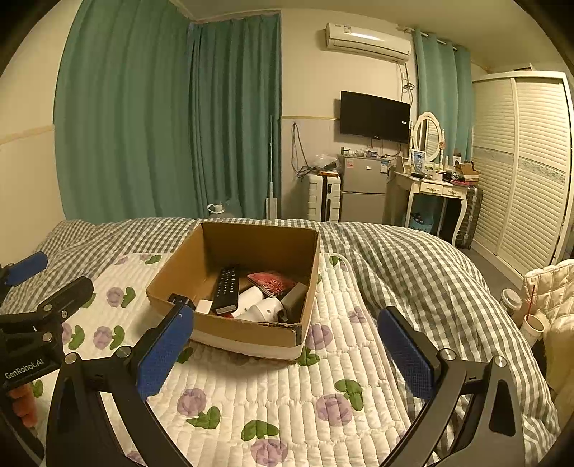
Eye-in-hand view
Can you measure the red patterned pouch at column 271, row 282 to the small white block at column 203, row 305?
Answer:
12.3 cm
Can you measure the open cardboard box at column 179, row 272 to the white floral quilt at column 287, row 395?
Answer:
25.3 cm
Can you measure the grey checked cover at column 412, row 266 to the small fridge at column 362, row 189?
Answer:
156.0 cm
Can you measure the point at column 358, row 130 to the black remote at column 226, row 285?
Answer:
205.2 cm
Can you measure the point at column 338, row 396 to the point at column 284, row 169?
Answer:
210.9 cm
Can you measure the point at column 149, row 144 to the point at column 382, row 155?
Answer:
209.3 cm
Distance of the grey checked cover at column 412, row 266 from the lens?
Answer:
35.3 cm
